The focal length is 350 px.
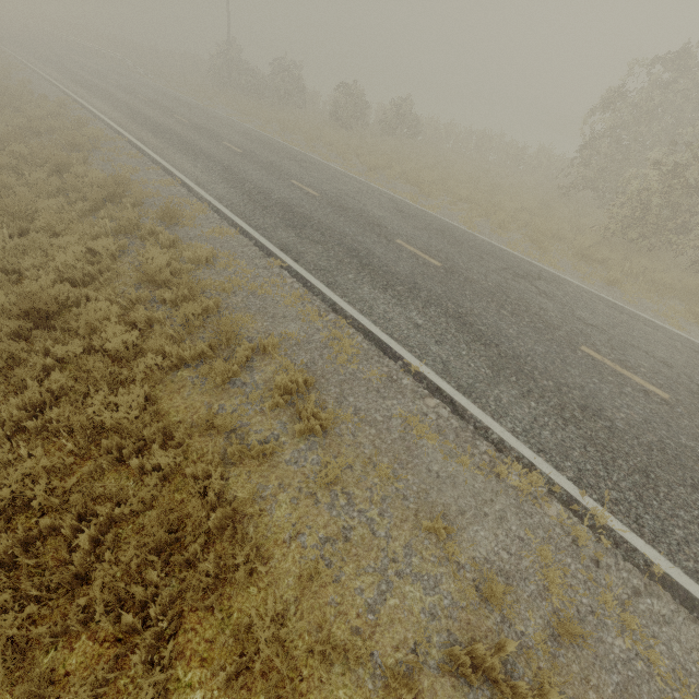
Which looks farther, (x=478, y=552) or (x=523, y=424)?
(x=523, y=424)

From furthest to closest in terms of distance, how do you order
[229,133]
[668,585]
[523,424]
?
1. [229,133]
2. [523,424]
3. [668,585]

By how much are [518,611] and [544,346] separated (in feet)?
17.3

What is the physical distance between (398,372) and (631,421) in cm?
424

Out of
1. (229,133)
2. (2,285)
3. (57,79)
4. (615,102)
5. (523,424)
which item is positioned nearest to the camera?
(523,424)

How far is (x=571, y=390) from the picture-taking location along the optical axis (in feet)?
22.0

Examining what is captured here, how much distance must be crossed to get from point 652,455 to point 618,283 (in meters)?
7.66

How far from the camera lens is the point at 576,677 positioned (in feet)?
11.9

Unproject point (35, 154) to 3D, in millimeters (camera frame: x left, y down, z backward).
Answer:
(10479, -6506, -11664)

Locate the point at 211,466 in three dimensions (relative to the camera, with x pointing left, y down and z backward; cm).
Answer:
(182, 154, -459)

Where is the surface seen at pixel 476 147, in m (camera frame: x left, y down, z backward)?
(-9.20, -14.57, -25.27)

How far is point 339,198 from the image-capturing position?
13.1 meters

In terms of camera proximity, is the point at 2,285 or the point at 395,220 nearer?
the point at 2,285

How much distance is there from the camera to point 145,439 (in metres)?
5.04

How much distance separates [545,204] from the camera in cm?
1780

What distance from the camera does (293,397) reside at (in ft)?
19.5

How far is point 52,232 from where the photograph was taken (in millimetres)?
8672

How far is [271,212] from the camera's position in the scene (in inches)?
444

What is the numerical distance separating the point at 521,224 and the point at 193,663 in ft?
52.0

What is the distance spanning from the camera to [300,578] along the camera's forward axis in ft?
13.3

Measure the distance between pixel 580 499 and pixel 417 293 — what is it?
532 cm

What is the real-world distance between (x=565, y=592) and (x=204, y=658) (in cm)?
413

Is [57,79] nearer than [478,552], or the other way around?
[478,552]
